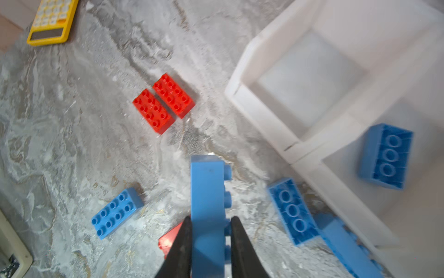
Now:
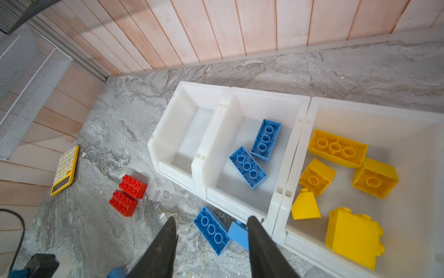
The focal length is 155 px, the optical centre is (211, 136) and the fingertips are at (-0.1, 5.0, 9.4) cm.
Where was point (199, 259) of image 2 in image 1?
[252, 229]
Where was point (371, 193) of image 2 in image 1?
out of view
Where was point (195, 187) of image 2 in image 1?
[302, 153]
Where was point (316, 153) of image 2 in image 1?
out of view
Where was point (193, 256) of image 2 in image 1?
[244, 222]
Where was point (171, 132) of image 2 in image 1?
[273, 47]
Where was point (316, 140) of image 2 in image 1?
out of view
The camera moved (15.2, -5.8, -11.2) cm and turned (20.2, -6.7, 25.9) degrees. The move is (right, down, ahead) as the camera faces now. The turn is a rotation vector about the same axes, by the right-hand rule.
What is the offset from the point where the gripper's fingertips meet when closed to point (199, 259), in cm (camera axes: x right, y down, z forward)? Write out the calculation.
Match in image 1: (252, 229)
Lens distortion: small
With the camera's turn undone = (252, 229) rotated by (-20.2, 6.7, -25.9) degrees = (357, 287)
Disparity in x = 357 - 199 = 158 px
Pixels from centre = 357 - 211 = 146 px
Depth = (focal length * move right - pixels from centre * move ahead) / disparity = (155 * 15.2 - 146 * (-11.2)) / 158 = (2356 - (-1635.2)) / 158 = 3991.2 / 158 = 25.3 cm
Right of the camera ≈ -1.9 cm
Down from the camera ≈ 18.9 cm
From the fingertips = (right, down, depth) - fingertips = (-1.9, 18.9, 25.3) - (-0.1, 5.0, 9.4) = (-1.8, 13.9, 15.9) cm
Would closing now pinch that exact spot? no
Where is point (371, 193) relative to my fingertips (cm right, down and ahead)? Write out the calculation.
Match in image 1: out of view, so can't triangulate
Depth by eye ≈ 19.8 cm
Right of the camera ≈ 20.6 cm
Down from the camera ≈ 6.9 cm
From the fingertips = (right, down, depth) - fingertips = (20.6, 6.9, 19.8) - (-0.1, 5.0, 9.4) = (20.7, 1.9, 10.4) cm
Would closing now pinch that exact spot? no
